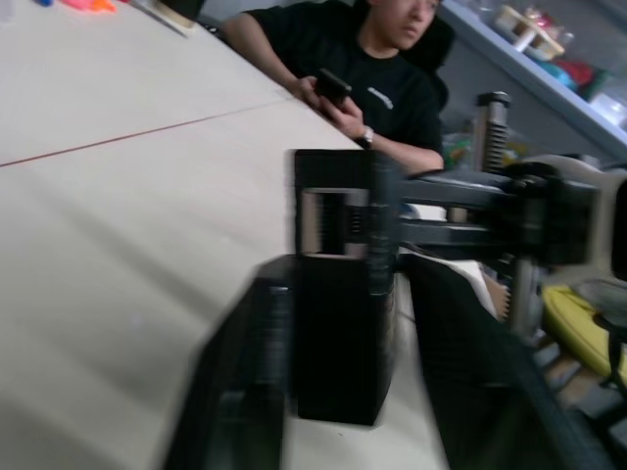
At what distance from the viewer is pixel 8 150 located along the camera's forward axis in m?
0.199

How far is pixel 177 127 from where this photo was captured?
0.332m

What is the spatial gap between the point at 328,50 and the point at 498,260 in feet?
3.204

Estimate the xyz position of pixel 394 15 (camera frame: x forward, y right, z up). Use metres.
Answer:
(0.931, 0.196, 0.541)

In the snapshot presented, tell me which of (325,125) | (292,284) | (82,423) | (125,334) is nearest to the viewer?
(292,284)

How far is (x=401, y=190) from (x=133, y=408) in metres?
0.119

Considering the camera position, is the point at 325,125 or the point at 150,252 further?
the point at 325,125

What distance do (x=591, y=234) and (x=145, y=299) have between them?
19.0 cm

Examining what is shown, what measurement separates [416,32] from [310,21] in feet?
0.895

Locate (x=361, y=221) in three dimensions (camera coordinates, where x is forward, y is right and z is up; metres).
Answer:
(0.089, 0.011, 0.003)

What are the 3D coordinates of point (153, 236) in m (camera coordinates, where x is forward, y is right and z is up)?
(0.212, -0.088, 0.000)

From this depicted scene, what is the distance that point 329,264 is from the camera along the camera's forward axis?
8.9 centimetres

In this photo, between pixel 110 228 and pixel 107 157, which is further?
pixel 107 157

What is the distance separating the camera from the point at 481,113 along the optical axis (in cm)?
17.8

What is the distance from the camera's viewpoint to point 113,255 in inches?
7.31

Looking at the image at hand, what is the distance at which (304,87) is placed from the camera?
0.846 m

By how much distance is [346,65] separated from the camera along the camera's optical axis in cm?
100.8

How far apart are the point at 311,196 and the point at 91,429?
0.354 feet

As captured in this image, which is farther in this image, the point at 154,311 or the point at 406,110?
the point at 406,110

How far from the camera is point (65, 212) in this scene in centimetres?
18.9

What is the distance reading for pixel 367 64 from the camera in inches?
40.56

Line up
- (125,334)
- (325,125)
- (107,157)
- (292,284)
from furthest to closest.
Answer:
1. (325,125)
2. (107,157)
3. (125,334)
4. (292,284)

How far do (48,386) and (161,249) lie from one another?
0.301 feet
